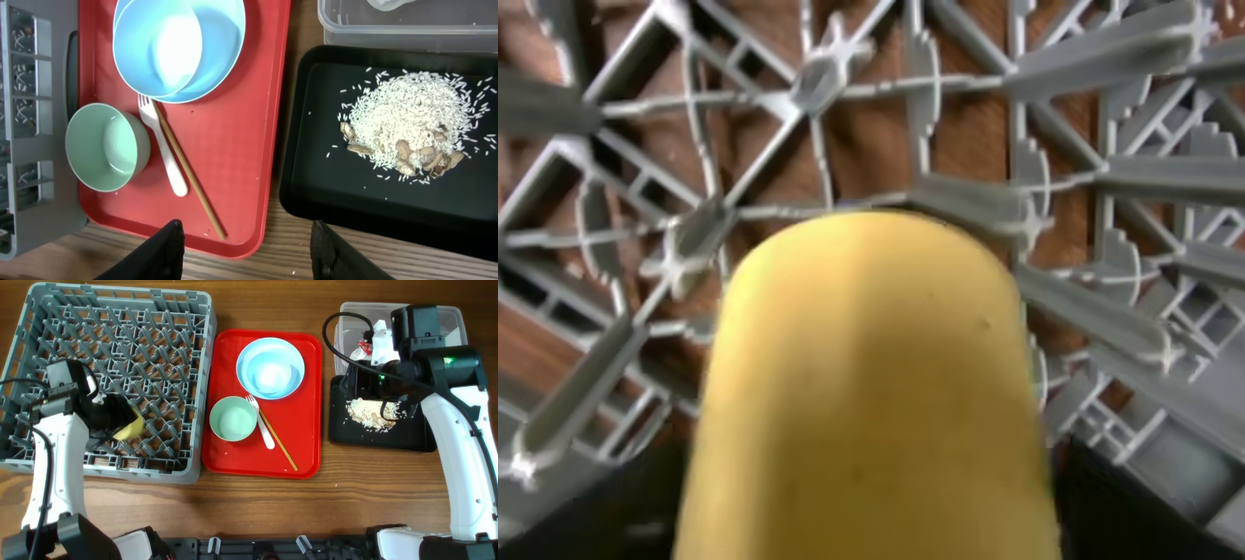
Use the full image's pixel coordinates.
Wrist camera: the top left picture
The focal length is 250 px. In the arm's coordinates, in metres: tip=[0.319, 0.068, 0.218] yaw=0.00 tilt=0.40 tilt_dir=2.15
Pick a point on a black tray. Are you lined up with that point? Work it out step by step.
Black tray: pixel (311, 155)
Spot straight below the gripper: (288, 152)
Gap right in the picture: about 0.027 m
Gap up in the picture: about -0.005 m
Picture right, in the arm's axes = (cos(yaw), sin(yaw)) = (cos(0.00), sin(0.00)) = (1.000, 0.000)
Picture up, in the arm's axes = (-sin(yaw), cos(yaw)) = (0.000, 1.000)
Move = gap right * picture right + gap up * picture up = 0.027 * (1.000, 0.000) + (-0.005) * (0.000, 1.000) = (0.027, -0.005) m
Goal = tip + move = (0.319, 0.068) + (0.027, -0.005) = (0.346, 0.063) m
Length of the move = sqrt(0.027^2 + (-0.005)^2) = 0.027 m
Lined up (within 0.02 m)? 0.027 >= 0.02, so no
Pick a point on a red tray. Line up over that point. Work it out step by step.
Red tray: pixel (256, 116)
Spot straight below the gripper: (288, 152)
Gap right in the picture: about -0.041 m
Gap up in the picture: about 0.041 m
Picture right, in the arm's axes = (cos(yaw), sin(yaw)) = (cos(0.00), sin(0.00)) = (1.000, 0.000)
Picture up, in the arm's axes = (-sin(yaw), cos(yaw)) = (0.000, 1.000)
Move = gap right * picture right + gap up * picture up = -0.041 * (1.000, 0.000) + 0.041 * (0.000, 1.000) = (-0.041, 0.041) m
Goal = tip + move = (0.319, 0.068) + (-0.041, 0.041) = (0.278, 0.109) m
Length of the move = sqrt((-0.041)^2 + 0.041^2) = 0.058 m
Lined up before the move (within 0.02 m)? 0.058 >= 0.02, so no
